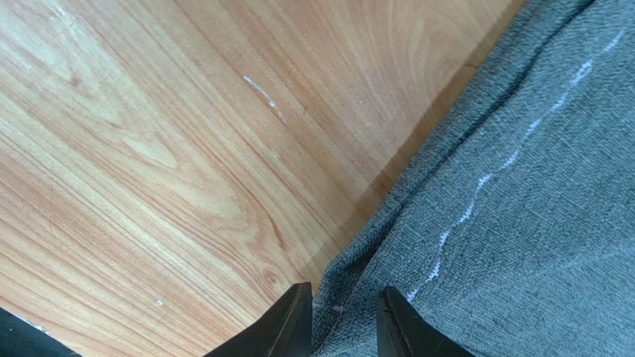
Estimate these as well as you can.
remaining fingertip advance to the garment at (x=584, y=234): 0.040 m.
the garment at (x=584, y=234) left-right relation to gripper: Right.
